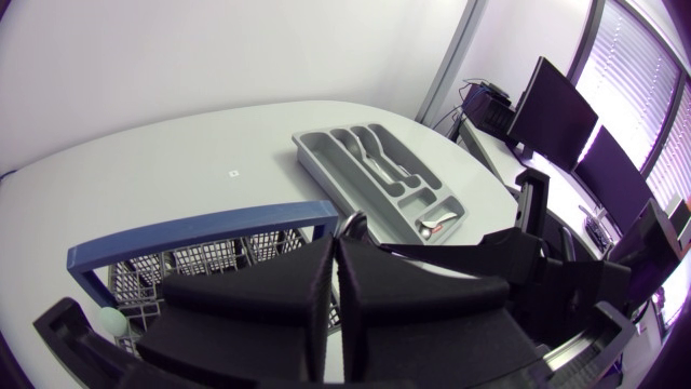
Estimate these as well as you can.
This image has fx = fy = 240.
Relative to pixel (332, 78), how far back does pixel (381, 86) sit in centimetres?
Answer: 19.4
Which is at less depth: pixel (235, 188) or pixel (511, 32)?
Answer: pixel (235, 188)
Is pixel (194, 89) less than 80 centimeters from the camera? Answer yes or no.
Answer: yes
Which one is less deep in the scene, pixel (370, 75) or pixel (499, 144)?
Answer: pixel (370, 75)
